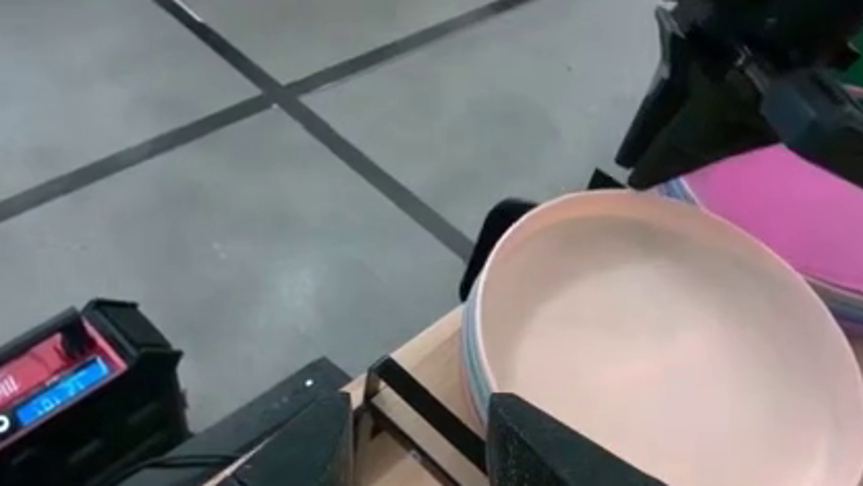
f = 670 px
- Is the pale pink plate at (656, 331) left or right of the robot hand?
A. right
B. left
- A. right
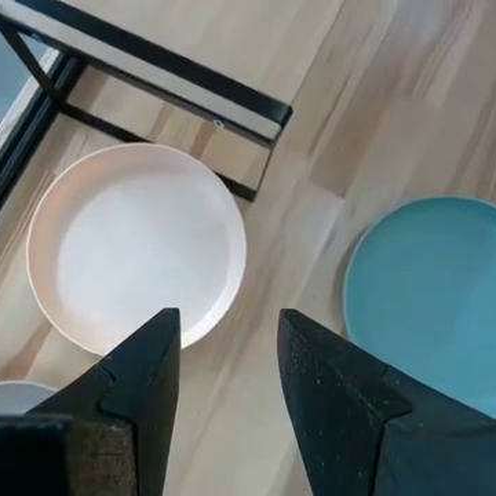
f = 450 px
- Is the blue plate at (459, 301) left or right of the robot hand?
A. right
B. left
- A. right
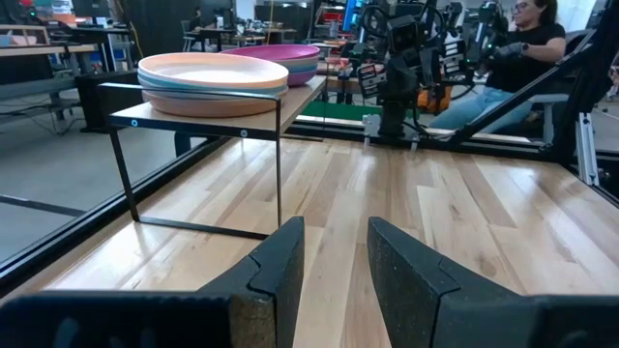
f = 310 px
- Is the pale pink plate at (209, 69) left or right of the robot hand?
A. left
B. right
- A. left
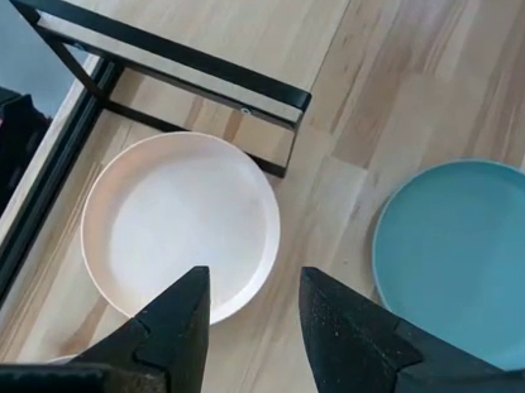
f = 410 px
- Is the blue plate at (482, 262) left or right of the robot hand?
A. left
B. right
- B. right
